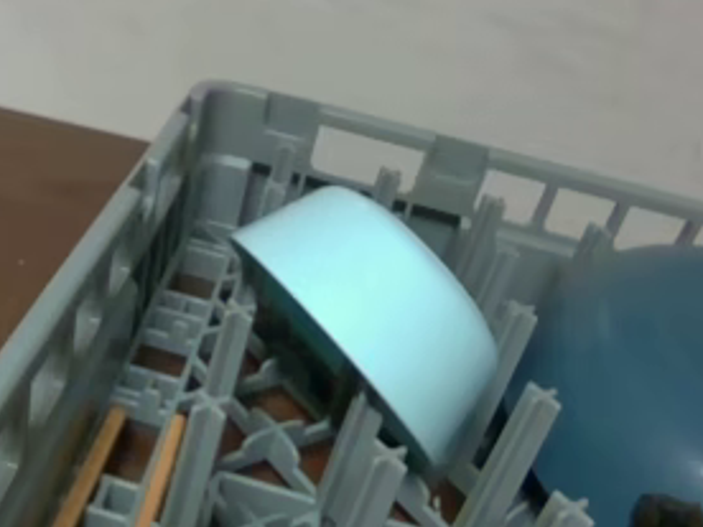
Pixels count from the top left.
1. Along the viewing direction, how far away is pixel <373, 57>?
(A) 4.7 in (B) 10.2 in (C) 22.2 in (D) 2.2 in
C
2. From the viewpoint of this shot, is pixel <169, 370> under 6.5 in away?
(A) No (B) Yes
A
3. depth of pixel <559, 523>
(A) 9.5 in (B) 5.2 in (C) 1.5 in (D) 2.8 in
A
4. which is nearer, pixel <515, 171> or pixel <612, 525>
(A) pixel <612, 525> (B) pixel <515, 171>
A
